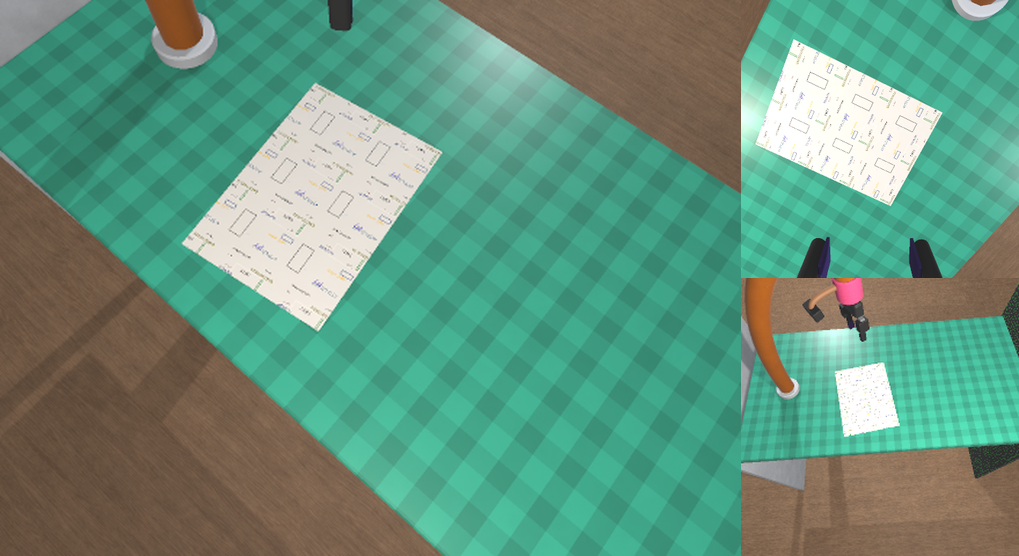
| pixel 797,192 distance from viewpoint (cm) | 42.2 |
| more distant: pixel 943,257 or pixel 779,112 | pixel 943,257 |
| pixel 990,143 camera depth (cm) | 41.6 |
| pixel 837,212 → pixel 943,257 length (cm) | 24.5 |
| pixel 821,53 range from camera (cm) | 37.4 |
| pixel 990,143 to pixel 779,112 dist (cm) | 40.2 |
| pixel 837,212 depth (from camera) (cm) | 43.3 |
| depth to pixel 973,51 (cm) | 38.4 |
